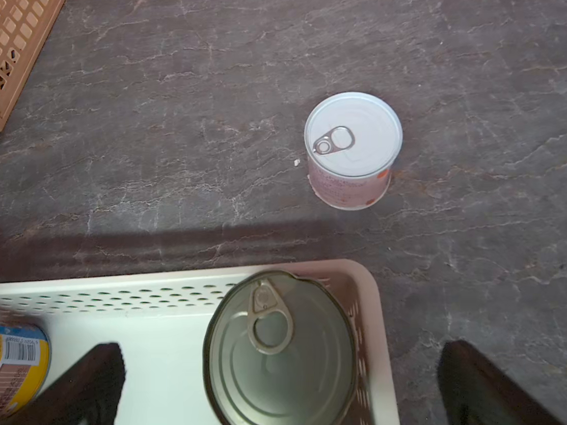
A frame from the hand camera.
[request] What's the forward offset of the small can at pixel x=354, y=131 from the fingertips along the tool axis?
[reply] approximately 19.4 cm
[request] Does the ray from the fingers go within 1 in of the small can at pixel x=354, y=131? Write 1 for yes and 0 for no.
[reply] 0
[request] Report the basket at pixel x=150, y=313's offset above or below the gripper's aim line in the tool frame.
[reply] 13.6 cm down
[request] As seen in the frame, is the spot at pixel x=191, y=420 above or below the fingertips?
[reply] below
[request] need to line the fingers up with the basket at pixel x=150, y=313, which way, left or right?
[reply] left
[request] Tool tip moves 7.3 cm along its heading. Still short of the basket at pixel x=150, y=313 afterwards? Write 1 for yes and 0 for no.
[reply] 1
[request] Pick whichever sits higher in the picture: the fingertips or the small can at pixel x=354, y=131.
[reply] the small can at pixel x=354, y=131
